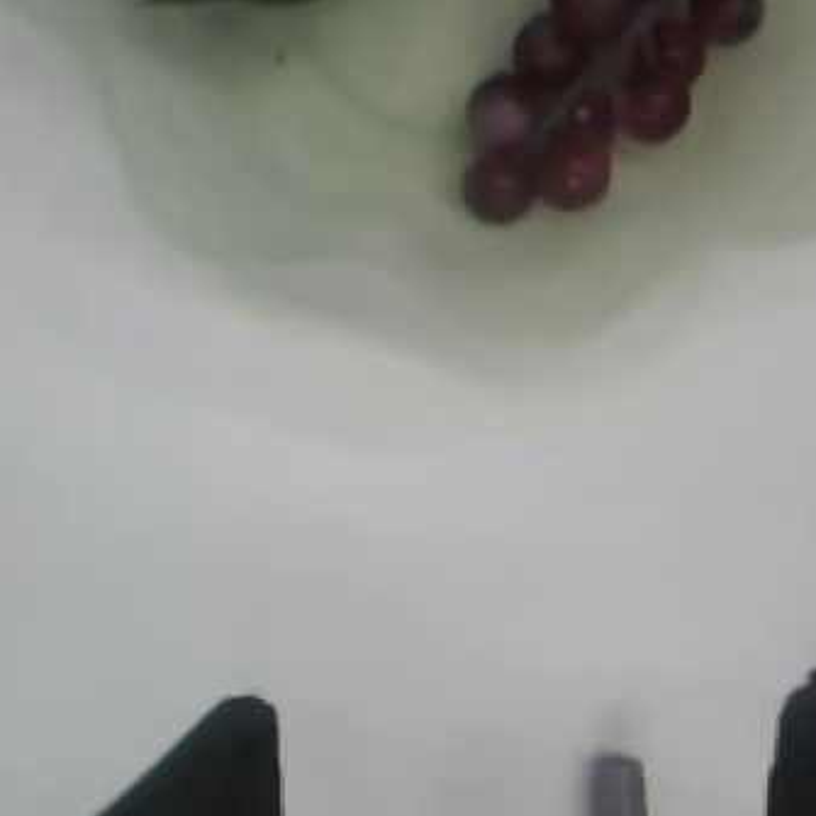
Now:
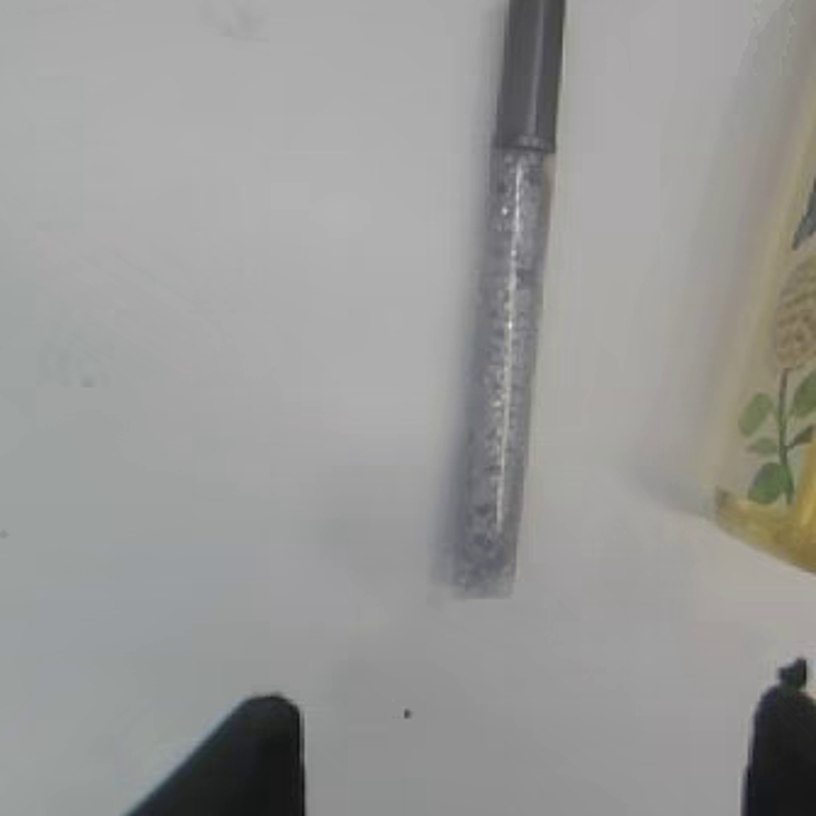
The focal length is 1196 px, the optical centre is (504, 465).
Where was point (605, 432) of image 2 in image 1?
out of view
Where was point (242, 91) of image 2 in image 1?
out of view
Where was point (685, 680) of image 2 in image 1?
out of view
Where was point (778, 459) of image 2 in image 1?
out of view
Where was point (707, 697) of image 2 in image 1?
out of view
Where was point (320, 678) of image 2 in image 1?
out of view
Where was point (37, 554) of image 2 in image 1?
out of view
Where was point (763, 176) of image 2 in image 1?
out of view
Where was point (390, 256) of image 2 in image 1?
out of view
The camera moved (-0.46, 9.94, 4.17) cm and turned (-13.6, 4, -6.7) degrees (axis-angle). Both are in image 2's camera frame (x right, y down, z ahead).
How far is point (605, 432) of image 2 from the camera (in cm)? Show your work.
In image 1: out of view, so can't triangulate
Estimated depth ≈ 27.2 cm
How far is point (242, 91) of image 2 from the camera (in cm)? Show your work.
In image 1: out of view, so can't triangulate
Estimated depth ≈ 24.7 cm
